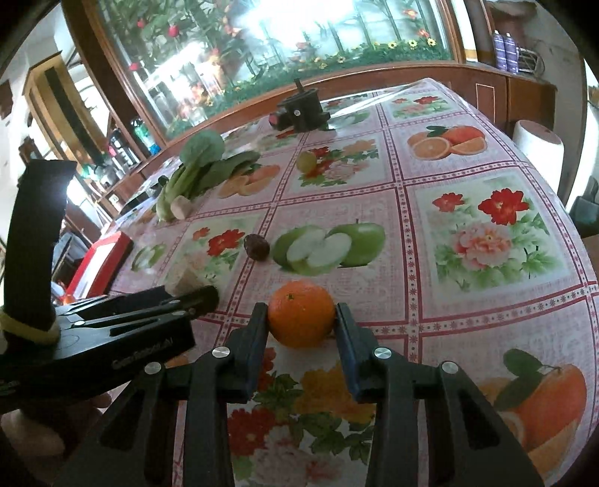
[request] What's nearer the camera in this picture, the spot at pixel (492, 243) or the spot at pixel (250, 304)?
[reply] It's the spot at pixel (492, 243).
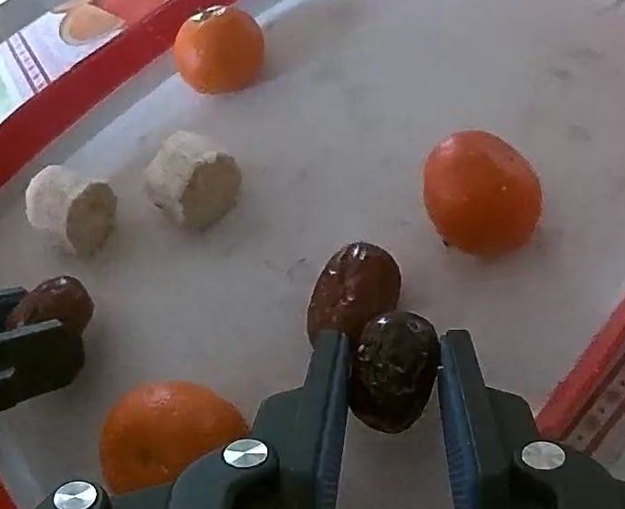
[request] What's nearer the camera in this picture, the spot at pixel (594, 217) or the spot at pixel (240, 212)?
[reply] It's the spot at pixel (594, 217).
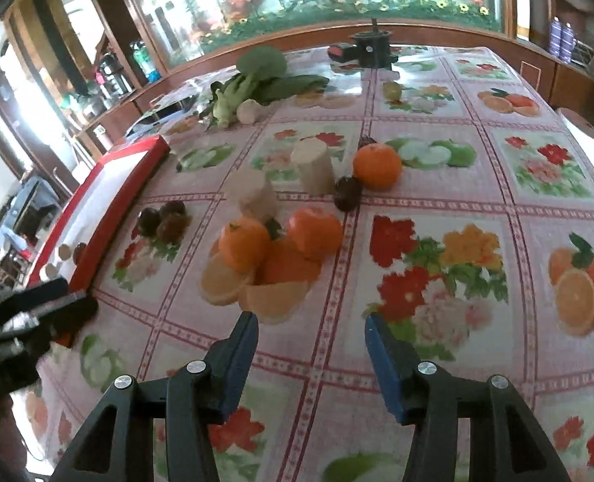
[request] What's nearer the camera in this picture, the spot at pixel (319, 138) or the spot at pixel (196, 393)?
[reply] It's the spot at pixel (196, 393).
